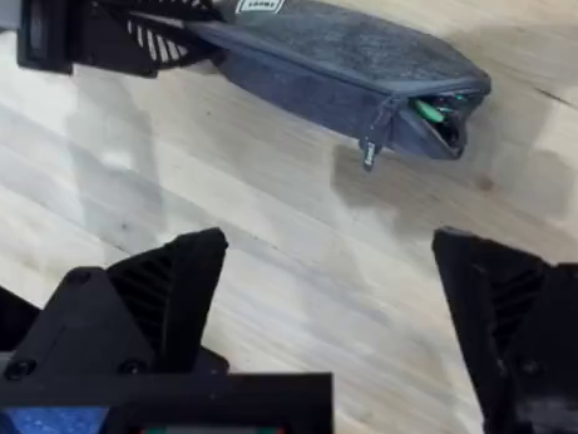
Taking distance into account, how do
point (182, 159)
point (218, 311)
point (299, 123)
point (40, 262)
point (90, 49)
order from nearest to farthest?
point (90, 49) < point (299, 123) < point (182, 159) < point (218, 311) < point (40, 262)

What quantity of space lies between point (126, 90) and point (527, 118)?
14.68 inches

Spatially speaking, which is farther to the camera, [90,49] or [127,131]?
[127,131]

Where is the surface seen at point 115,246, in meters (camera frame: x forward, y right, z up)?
(0.524, -0.190, -0.032)

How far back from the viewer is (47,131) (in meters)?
0.513

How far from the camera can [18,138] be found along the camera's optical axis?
52.9 centimetres

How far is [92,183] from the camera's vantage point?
51.2cm

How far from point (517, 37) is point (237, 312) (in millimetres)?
367

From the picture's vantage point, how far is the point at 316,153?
419mm

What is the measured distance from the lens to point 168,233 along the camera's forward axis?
1.629 ft

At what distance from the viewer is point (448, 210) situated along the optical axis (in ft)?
1.285

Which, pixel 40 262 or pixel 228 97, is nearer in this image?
pixel 228 97

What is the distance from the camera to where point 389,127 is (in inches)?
12.78

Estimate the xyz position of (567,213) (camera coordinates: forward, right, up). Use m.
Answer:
(0.360, 0.228, 0.002)

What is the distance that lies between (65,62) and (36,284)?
14.06 inches

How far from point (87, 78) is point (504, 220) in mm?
425

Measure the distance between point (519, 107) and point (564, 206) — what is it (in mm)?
90

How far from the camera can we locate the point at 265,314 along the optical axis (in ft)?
1.586

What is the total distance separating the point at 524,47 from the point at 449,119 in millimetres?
95

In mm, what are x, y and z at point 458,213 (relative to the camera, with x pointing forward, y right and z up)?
(390, 147, 3)

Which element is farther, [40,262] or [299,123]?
[40,262]

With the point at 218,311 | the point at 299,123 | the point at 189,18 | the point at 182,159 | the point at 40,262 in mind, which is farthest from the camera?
the point at 40,262

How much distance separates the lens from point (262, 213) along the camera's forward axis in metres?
0.453
